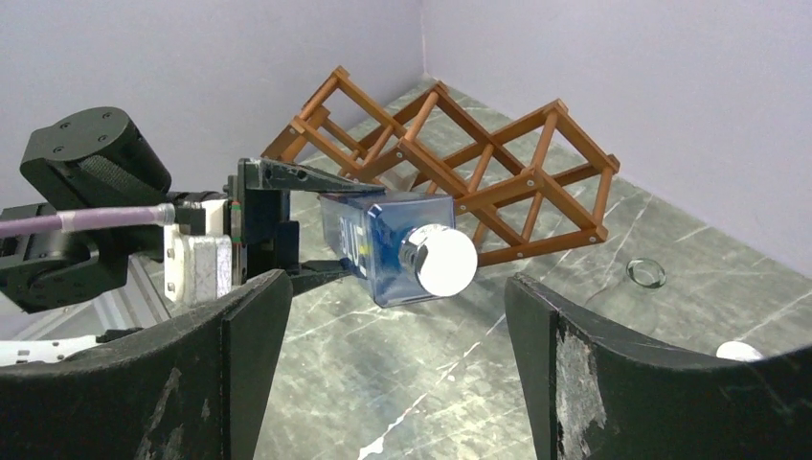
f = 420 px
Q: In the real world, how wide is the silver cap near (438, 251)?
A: 3.7 cm
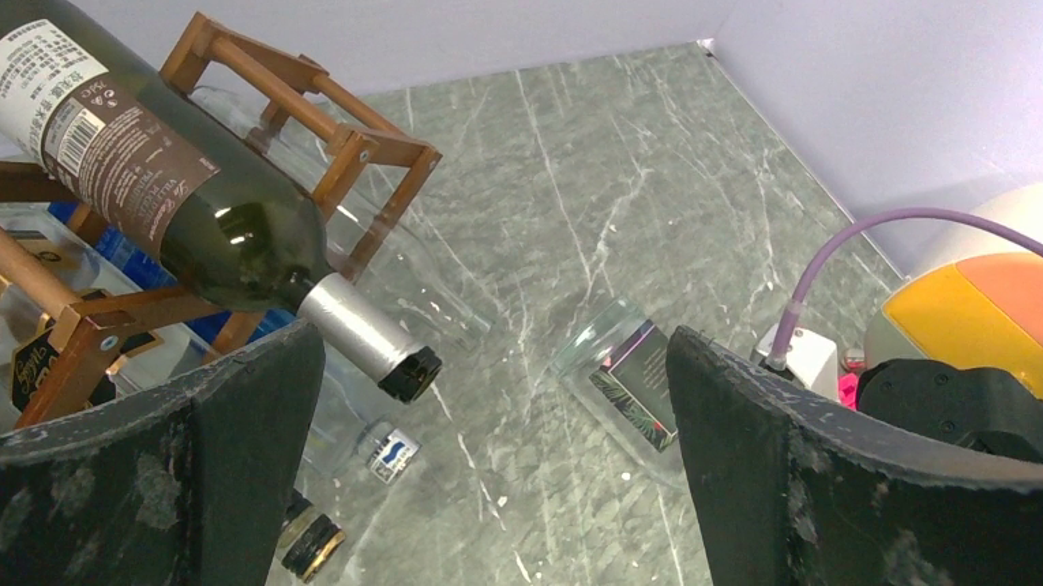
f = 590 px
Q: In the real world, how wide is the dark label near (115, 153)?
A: 5.1 cm
